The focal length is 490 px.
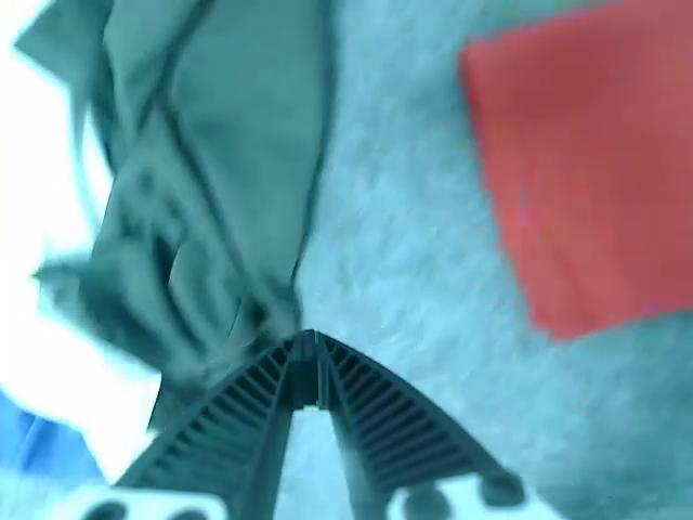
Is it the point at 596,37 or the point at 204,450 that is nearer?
the point at 204,450

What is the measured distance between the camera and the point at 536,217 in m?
0.238

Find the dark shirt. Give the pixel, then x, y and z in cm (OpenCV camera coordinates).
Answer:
(206, 163), at (-6.3, -4.4, 22.1)

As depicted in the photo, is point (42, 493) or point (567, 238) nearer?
point (567, 238)

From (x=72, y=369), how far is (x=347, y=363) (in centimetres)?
16.1

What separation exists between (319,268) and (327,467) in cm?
11.2

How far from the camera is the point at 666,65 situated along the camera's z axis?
0.729ft

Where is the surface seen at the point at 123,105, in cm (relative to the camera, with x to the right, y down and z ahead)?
(-9.5, -6.7, 21.2)

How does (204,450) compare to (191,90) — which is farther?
(191,90)

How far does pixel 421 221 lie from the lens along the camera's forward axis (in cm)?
24.7

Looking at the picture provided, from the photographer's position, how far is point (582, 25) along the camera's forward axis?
0.734 ft

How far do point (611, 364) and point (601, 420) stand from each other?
0.096ft

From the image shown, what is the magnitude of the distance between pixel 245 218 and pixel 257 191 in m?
0.014

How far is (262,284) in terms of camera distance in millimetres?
237

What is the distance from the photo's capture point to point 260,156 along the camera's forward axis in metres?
0.223

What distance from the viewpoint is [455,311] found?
0.823ft

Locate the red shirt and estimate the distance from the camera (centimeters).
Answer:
(585,163), 23.1 centimeters

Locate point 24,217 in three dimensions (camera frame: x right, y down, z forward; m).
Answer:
(-0.153, -0.021, 0.234)

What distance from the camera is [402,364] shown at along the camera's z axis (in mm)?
258
